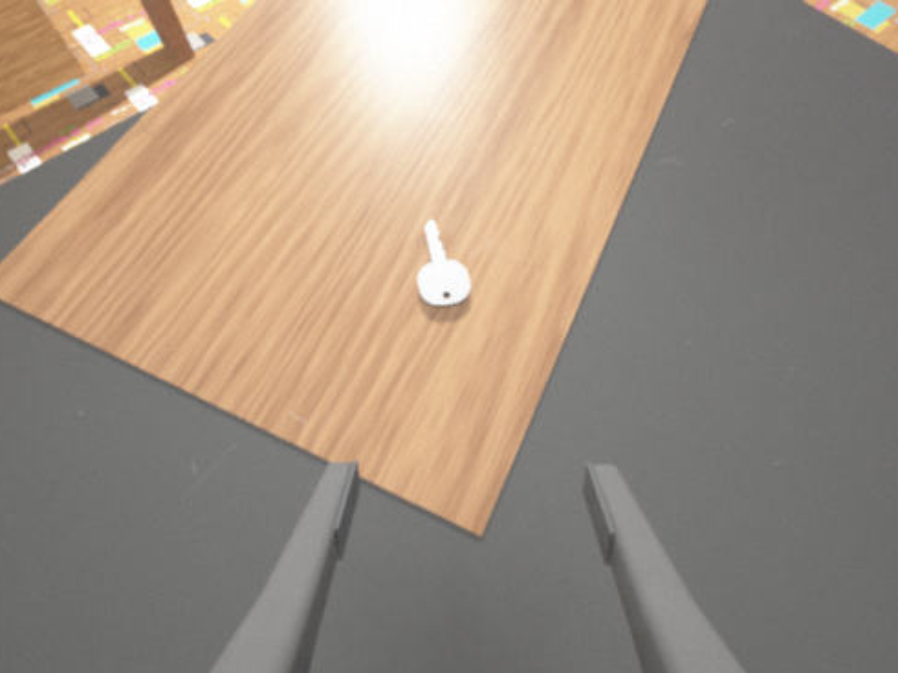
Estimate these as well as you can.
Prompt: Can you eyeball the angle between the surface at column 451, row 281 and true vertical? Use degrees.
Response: roughly 90°

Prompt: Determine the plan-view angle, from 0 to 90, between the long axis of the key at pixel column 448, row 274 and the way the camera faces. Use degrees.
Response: roughly 11°

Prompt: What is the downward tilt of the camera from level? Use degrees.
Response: roughly 64°

